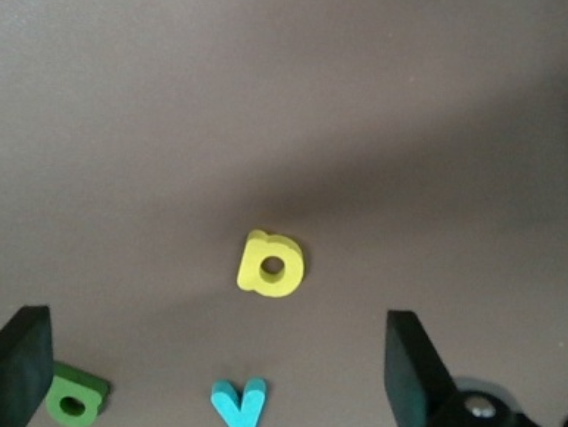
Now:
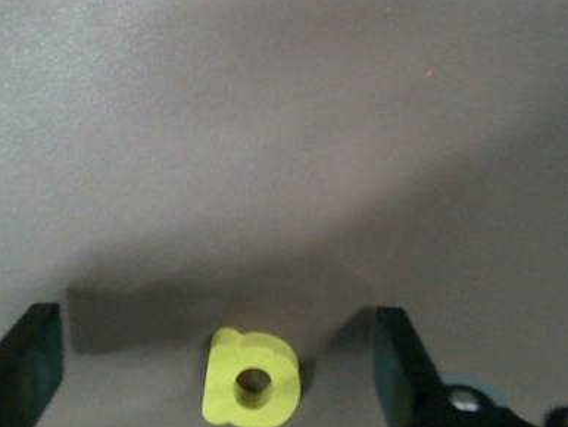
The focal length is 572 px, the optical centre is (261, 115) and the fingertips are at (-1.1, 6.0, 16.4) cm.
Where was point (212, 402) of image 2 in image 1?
[244, 276]
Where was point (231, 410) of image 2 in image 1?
[256, 282]
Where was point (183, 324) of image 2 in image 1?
[229, 224]
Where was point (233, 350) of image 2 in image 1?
[261, 244]
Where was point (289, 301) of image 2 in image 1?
[301, 214]
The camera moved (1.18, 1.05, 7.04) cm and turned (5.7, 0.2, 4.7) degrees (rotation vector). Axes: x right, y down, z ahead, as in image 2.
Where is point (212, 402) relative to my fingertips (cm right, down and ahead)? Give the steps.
Same point in image 1: (244, 276)
Lens distortion: small
Without the rotation = (244, 276) rotated by (-5.7, -0.2, -4.7) degrees = (257, 340)
Disparity in y = 340 - 402 = -62 px
Pixels from centre = 340 - 115 = 225 px
Depth = (focal length * move down - pixels from centre * move ahead) / disparity = (572 * 1.05 - 225 * 7.04) / (-62) = (600.6 - 1584) / (-62) = -983.4 / (-62) = 15.9 cm
Right of the camera = (x - centre x) * depth / focal length = (212 - 261) * 15.9 / 572 = -1.4 cm
Down from the camera = (y - centre y) * depth / focal length = (402 - 115) * 15.9 / 572 = 8.0 cm
From the fingertips = (right, down, depth) - fingertips = (-1.4, 8.0, 15.9) - (-1.1, 6.0, 16.4) = (-0.3, 2.0, -0.5) cm
Between the fingers? no
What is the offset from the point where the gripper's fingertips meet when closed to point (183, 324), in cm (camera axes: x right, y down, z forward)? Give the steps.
Same point in image 1: (229, 224)
Lens distortion: small
Without the rotation = (229, 224) rotated by (-5.7, -0.2, -4.7) degrees = (238, 287)
Disparity in x = 238 - 183 = 55 px
Pixels from centre = 238 - 261 = -23 px
Depth = (focal length * move right - pixels from centre * move ahead) / disparity = (572 * 1.18 - (-23) * 7.04) / 55 = (674.96 - (-161.92)) / 55 = 836.88 / 55 = 15.2 cm
Right of the camera = (x - centre x) * depth / focal length = (183 - 261) * 15.2 / 572 = -2.1 cm
Down from the camera = (y - centre y) * depth / focal length = (324 - 115) * 15.2 / 572 = 5.6 cm
From the fingertips = (right, down, depth) - fingertips = (-2.1, 5.6, 15.2) - (-1.1, 6.0, 16.4) = (-1.0, -0.4, -1.2) cm
Between the fingers? yes
